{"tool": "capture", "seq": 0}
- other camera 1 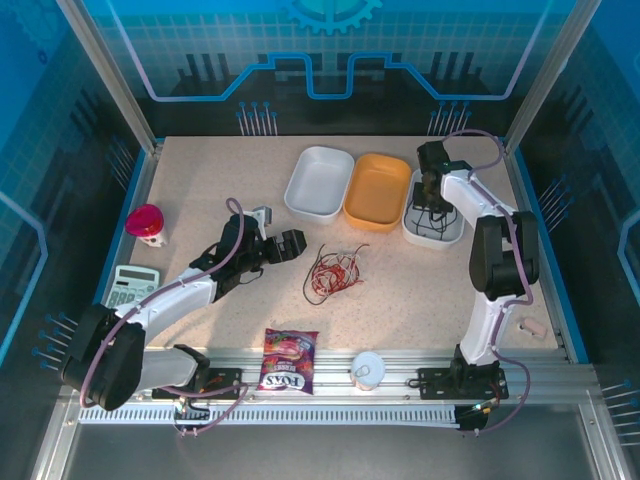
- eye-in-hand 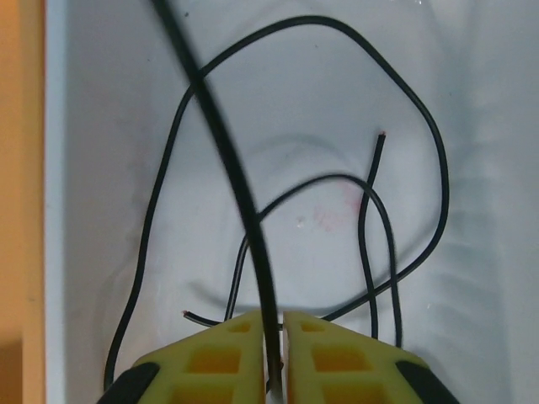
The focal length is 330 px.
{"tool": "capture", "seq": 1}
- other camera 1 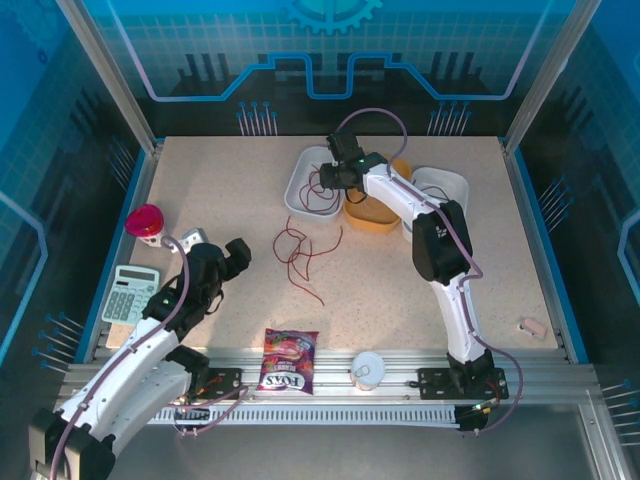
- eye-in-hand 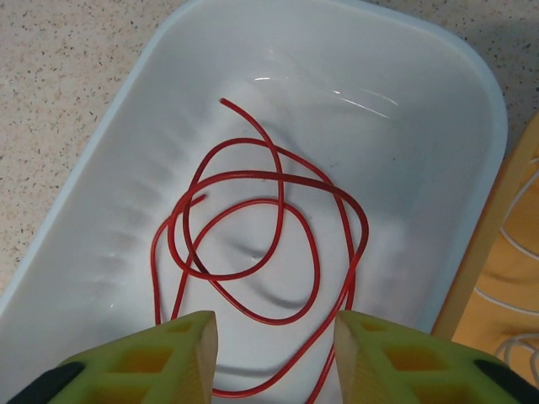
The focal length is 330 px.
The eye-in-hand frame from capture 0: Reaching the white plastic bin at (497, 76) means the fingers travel 0.089 meters to the right, 0.061 meters up and 0.072 meters forward.
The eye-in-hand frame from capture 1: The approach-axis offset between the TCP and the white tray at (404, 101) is 0.110 meters.
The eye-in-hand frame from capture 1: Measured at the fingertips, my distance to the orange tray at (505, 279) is 0.136 meters.
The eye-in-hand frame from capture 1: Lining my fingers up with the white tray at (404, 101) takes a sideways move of 0.068 meters to the right.
